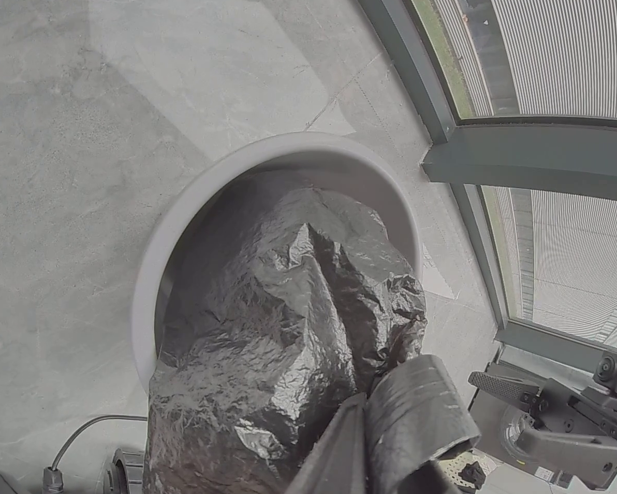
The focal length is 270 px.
[request] Could you check if the spot at (442, 237) is closer to the camera than 50 cm?
[1] No
[2] Yes
[reply] [1]
[request] Is the spot at (202, 45) at less than 60 cm from the camera?
[1] No
[2] Yes
[reply] [2]
[request] I want the one farther from the camera, the spot at (480, 183) or the spot at (461, 474).
[1] the spot at (461, 474)
[2] the spot at (480, 183)
[reply] [1]
[request] what is distance of the spot at (361, 29) to the camera
[1] 42 cm
[2] 77 cm
[reply] [1]
[request] Judge whether the spot at (195, 171) lies more than 20 cm away from the camera.
[1] Yes
[2] No
[reply] [1]
[request] From this vantage point, how far off is the spot at (434, 248)?
[1] 47 cm
[2] 70 cm
[3] 31 cm
[4] 105 cm
[reply] [2]
